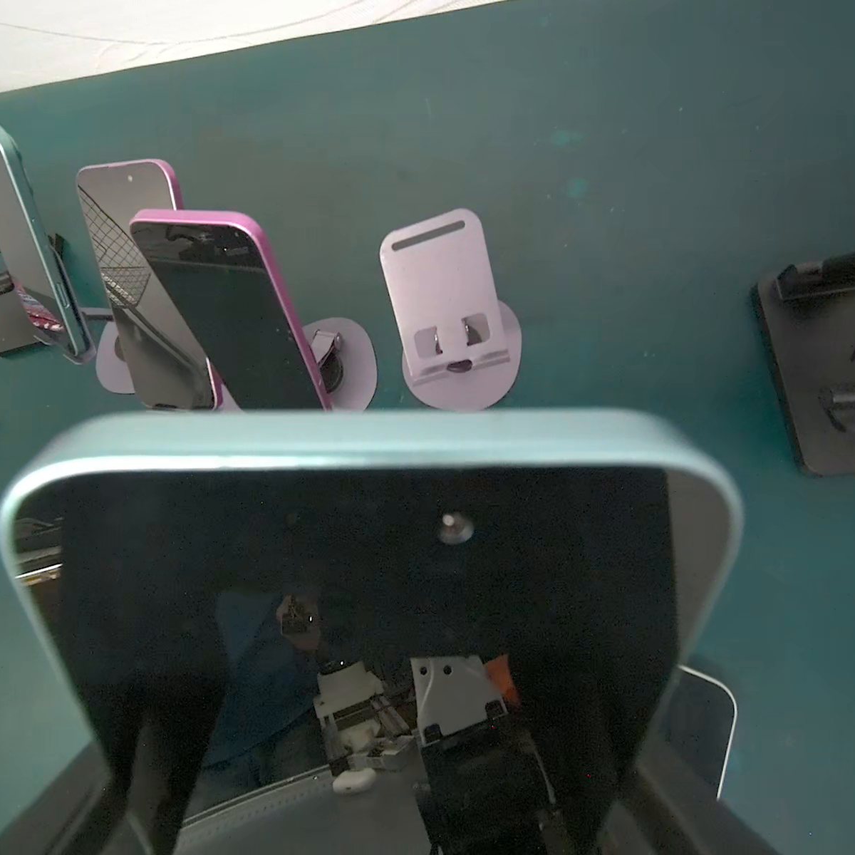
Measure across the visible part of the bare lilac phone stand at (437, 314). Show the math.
Real size ≈ 6.0 cm
Edge pixels: (396, 323), (501, 302)
Size in the image = √((501 - 396)² + (323 - 302)²) = 107 px
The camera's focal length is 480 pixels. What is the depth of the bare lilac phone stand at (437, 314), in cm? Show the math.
Distance from the camera = focal length × real size / size in the image = 480 × 6.0 / 107 = 26.9 cm
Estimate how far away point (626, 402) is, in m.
0.303
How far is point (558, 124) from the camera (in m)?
0.365
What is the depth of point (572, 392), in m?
0.314
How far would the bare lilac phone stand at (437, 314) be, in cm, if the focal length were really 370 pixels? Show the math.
Distance from the camera = focal length × real size / size in the image = 370 × 6.0 / 107 = 20.7 cm
